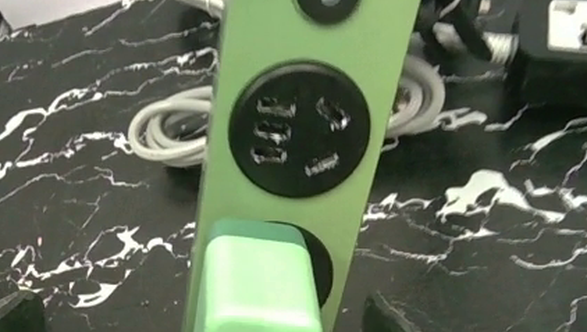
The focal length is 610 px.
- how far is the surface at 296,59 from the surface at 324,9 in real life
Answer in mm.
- 13 millimeters
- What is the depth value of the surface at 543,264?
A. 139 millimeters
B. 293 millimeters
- B
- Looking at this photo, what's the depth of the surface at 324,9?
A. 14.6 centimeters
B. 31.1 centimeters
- A
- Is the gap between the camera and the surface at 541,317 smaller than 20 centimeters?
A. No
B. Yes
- A
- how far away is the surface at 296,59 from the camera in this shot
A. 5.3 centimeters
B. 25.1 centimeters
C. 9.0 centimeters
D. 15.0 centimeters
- D
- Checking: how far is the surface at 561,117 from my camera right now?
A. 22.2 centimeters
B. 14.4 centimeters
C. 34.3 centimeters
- C
